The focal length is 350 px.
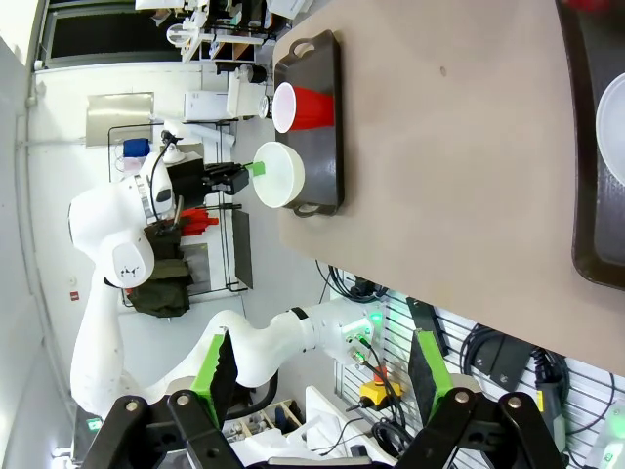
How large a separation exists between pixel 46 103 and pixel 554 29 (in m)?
4.587

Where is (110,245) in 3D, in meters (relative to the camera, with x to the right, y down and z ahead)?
(-0.321, 0.005, 0.488)

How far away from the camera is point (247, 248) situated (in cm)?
373.3

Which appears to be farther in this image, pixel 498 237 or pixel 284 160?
pixel 284 160

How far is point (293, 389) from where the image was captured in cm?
332.6

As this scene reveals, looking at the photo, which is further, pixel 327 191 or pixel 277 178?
pixel 327 191

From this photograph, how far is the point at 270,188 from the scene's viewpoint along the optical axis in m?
0.609

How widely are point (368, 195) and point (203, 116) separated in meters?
3.367

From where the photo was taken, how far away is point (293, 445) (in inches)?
39.30

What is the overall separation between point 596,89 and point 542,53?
0.081m

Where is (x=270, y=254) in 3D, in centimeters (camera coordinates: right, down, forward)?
(-42.0, 11.0, 319.6)

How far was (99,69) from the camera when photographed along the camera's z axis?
3.227m

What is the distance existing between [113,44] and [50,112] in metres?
1.100

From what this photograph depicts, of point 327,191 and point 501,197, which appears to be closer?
point 501,197

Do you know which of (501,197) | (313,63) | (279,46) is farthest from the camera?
(279,46)

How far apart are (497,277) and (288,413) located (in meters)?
3.134

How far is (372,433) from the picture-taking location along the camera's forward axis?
3.015ft

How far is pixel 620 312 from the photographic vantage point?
27.5 cm

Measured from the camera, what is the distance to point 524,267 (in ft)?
1.265

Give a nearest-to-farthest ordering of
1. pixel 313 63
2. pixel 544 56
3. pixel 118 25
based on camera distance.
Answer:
pixel 544 56 < pixel 313 63 < pixel 118 25

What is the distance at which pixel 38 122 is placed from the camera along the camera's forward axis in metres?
3.028

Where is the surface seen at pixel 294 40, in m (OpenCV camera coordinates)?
(-0.058, -0.514, 0.804)

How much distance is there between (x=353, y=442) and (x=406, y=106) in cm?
89.2
